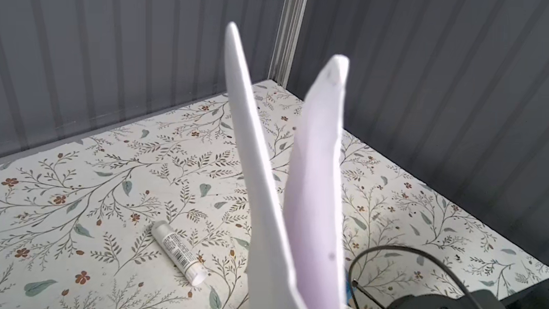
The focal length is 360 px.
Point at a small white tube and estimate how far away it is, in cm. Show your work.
Location: (171, 243)
Edges: (154, 222), (202, 281)
Span in pixels = sqrt((202 - 154)^2 + (281 - 222)^2) = 76 px
Actual span: about 10.3 cm
Distance from the camera = focal length * actual span / span in pixels = 360 * 10.3 / 76 = 48.8 cm
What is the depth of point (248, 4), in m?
0.754
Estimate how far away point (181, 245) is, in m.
0.466
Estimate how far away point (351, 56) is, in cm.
79.4
